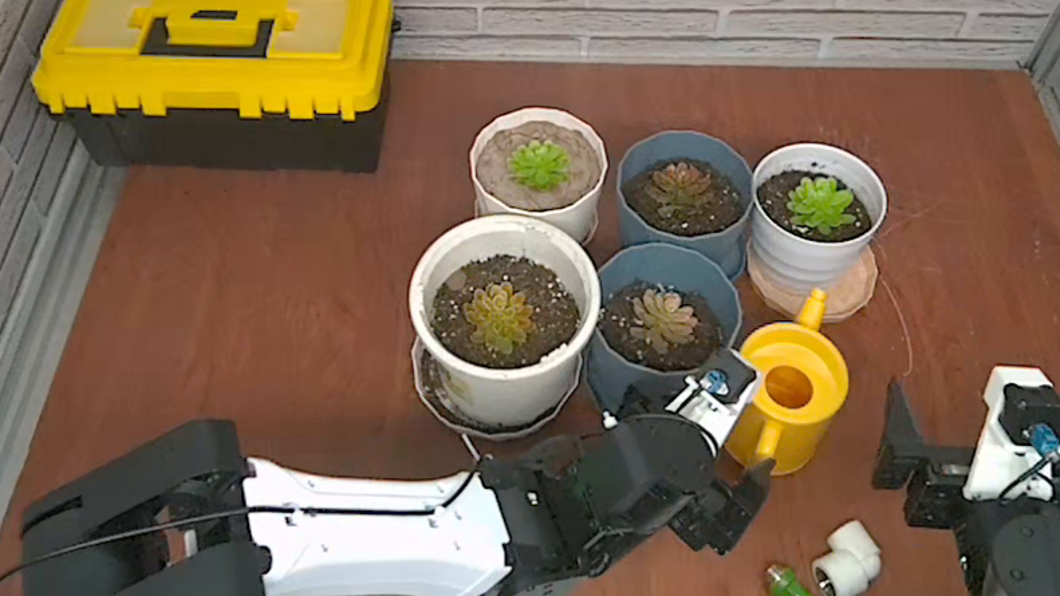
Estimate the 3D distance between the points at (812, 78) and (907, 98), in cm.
12.5
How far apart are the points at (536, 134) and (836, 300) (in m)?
0.357
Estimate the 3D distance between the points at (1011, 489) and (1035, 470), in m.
0.020
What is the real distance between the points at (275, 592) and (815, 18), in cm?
96.7
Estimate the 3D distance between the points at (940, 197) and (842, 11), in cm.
25.9
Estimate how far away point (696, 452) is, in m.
0.621
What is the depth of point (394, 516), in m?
0.525
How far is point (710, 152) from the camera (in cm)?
98.9
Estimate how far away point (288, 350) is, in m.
0.976
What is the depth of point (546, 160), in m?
0.968
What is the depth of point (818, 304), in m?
0.906
